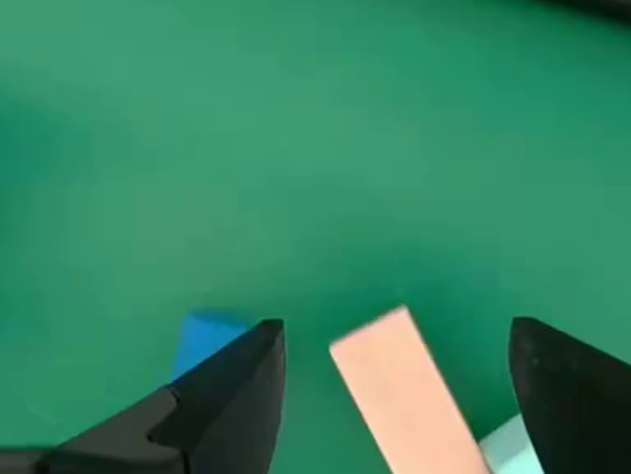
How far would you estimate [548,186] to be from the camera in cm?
18.2

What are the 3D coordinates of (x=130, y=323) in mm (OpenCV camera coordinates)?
(-67, 32, 198)

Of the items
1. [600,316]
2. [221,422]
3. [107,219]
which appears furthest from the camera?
[107,219]

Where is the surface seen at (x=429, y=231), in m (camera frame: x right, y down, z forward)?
(0.040, -0.002, 0.186)

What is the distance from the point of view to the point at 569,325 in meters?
0.18

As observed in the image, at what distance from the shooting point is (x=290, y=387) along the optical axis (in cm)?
19.0

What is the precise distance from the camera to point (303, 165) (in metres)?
0.19

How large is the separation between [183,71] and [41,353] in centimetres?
11.7

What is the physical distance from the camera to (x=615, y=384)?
7.1 centimetres

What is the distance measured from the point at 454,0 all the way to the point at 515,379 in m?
0.14

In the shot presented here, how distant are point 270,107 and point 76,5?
0.09 m

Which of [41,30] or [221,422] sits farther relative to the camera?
[41,30]

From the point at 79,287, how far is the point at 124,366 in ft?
0.11

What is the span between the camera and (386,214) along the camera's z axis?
0.19 meters

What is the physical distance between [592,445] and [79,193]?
0.19 m

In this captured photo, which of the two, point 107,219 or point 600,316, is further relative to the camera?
point 107,219

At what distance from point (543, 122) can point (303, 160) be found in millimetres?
86

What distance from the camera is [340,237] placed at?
0.19m

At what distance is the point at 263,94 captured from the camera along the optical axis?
0.644ft

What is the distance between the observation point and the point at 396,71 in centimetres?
19.1

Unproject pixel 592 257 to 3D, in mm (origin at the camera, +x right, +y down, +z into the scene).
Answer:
(96, 7, 179)

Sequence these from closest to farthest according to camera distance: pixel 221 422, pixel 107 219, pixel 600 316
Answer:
pixel 221 422 → pixel 600 316 → pixel 107 219
